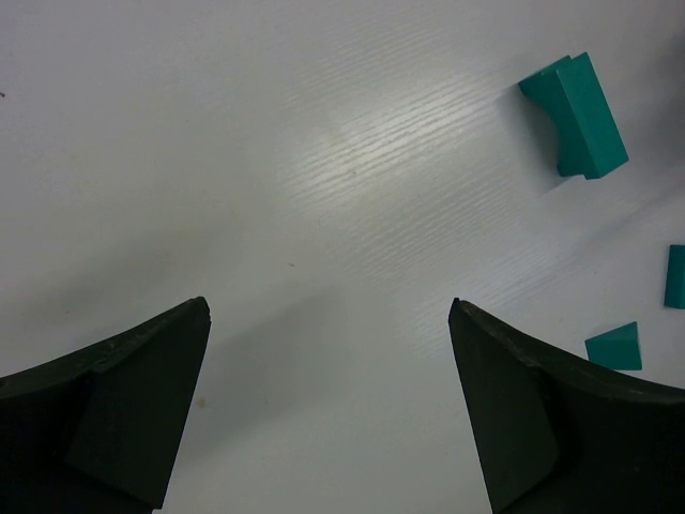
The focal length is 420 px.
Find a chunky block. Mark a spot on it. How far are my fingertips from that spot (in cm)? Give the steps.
Where the fingertips would meet: at (327, 309), depth ≈ 14.9 cm
Chunky block: at (567, 90), depth ≈ 25.7 cm
Ahead = object depth - fingertip depth = 25.7 - 14.9 = 10.8 cm
Right of the fingertips ≈ 14.4 cm
Down from the fingertips ≈ -12.2 cm
Total distance = √(ahead² + right² + down²) = √(10.8² + 14.4² + (-12.2)²) = 21.7 cm
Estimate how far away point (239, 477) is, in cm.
27.8
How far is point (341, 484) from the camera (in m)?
0.294
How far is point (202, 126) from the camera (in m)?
0.251
